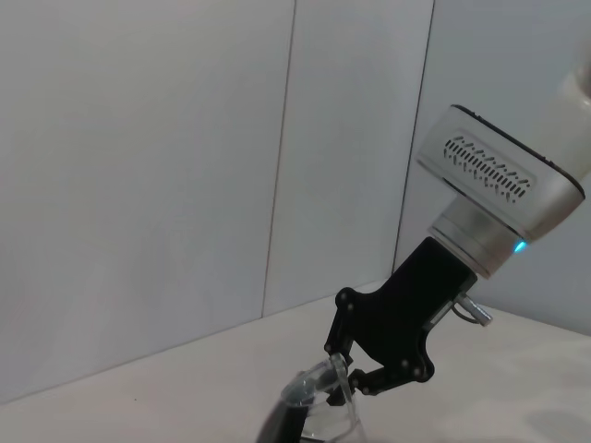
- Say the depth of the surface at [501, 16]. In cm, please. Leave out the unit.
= 90.6
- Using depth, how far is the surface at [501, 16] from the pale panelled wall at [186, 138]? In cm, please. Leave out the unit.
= 59.0
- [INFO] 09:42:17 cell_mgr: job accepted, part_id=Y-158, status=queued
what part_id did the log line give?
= The part_id in the log line is Y-158.
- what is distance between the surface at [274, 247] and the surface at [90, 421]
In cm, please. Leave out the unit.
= 34.4
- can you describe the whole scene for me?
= A robot arm with a black gripper on its end reaches down from the upper right over a pale, mostly empty surface. Light panels with visible seams stand behind it. A small cyan light is showing on the arm.
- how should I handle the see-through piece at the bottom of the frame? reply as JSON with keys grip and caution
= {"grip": "light and slow", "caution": "it's transparent, so check its edges before closing, and keep clear of the black gripper next to it"}
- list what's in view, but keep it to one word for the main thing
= Robot
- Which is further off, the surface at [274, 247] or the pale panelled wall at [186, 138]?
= surface at [274, 247]
